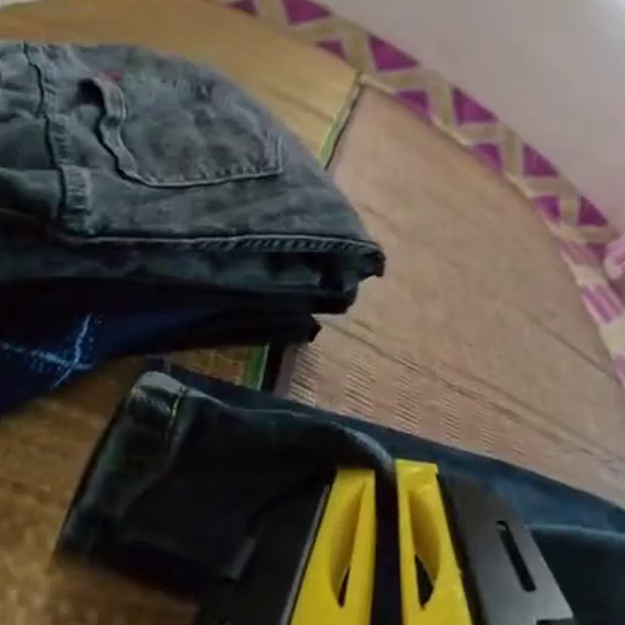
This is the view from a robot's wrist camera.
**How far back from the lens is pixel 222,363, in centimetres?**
Approx. 39 cm

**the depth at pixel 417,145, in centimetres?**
Approx. 146 cm

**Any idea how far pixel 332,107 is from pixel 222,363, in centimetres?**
Approx. 110 cm

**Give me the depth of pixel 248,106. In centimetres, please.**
Approx. 45 cm

